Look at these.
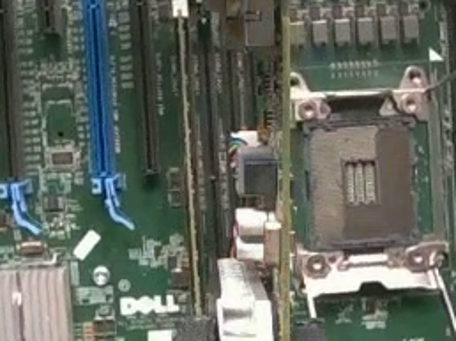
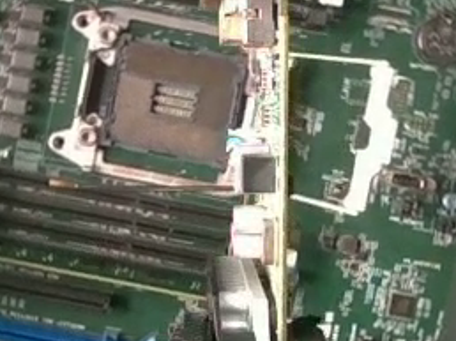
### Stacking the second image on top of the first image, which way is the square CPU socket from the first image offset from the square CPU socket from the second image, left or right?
right

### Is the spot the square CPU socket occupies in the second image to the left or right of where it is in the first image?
left

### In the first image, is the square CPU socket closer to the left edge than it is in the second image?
no

